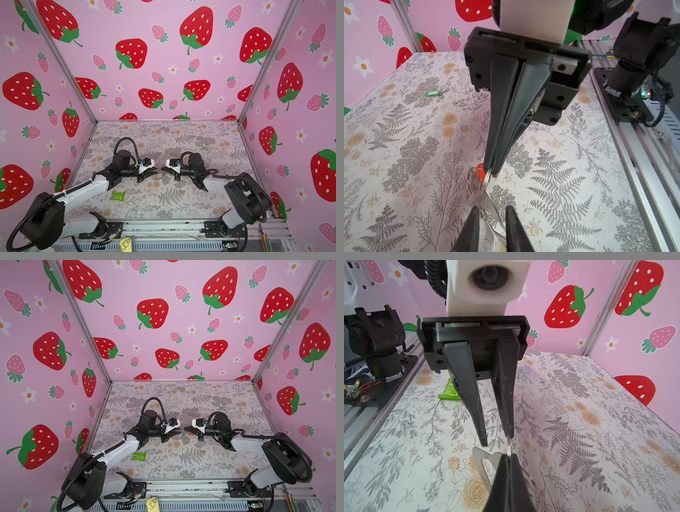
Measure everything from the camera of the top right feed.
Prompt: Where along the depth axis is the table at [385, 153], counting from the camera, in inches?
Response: 11.2 in

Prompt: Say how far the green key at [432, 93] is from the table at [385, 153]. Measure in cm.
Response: 20.3 cm

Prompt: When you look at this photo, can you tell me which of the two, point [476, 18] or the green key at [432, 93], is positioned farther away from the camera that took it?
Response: Point [476, 18]

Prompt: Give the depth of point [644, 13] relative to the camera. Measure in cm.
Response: 29.2 cm

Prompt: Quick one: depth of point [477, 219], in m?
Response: 0.077 m

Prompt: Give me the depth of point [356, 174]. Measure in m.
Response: 0.251 m

